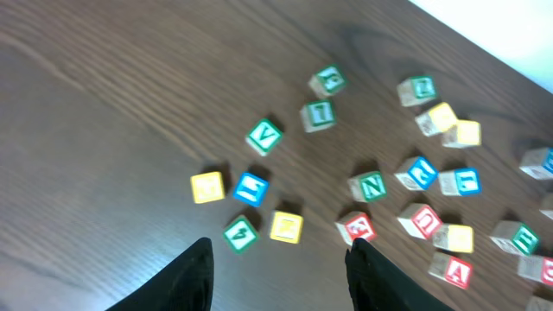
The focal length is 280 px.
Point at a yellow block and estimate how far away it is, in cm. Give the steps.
Location: (208, 189)
Endpoints: (193, 190), (222, 185)
Apparent size = sqrt((222 - 193)**2 + (190 - 185)**2) = 29 px
Real size ~ 3.1 cm
Depth = focal length * real size / apparent size = 280 * 3.1 / 29 = 29.9 cm
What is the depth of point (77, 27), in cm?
33.8
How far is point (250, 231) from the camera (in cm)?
30.5
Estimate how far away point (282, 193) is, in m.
0.343
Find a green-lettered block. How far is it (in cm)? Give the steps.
Location: (240, 236)
Endpoints: (229, 244), (252, 224)
Apparent size = sqrt((252 - 229)**2 + (244 - 224)**2) = 30 px
Real size ~ 3.2 cm
Depth = focal length * real size / apparent size = 280 * 3.2 / 30 = 29.9 cm
